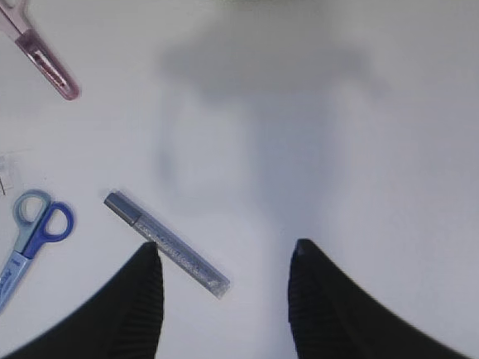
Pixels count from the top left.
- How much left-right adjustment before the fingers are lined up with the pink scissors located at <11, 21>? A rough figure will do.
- For the pink scissors located at <11, 21>: 18 cm to the left.
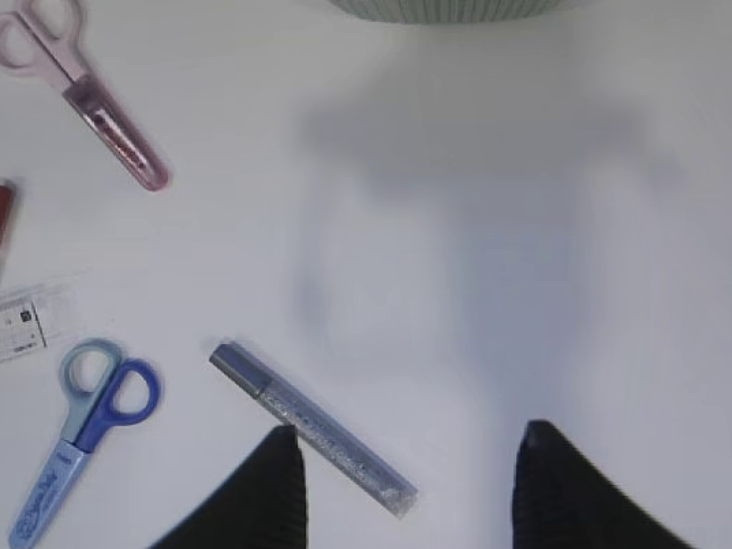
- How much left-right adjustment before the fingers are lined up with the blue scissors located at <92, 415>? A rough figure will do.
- For the blue scissors located at <92, 415>: 16 cm to the left.
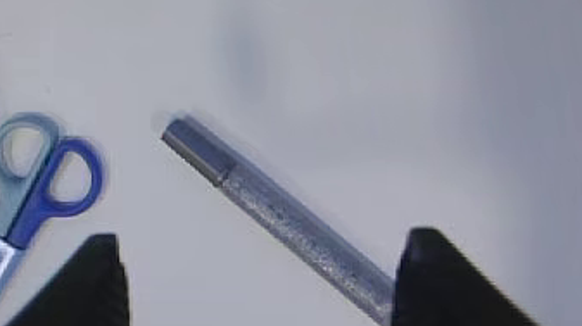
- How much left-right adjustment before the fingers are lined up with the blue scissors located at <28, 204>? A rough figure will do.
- For the blue scissors located at <28, 204>: 10 cm to the left.
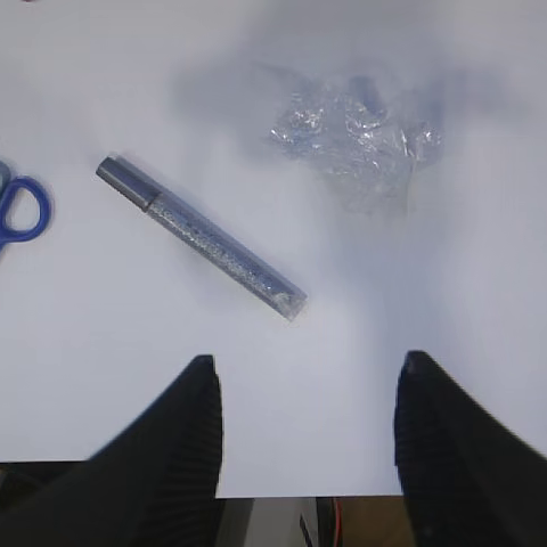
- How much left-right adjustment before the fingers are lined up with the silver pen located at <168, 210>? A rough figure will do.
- For the silver pen located at <168, 210>: 7 cm to the left.
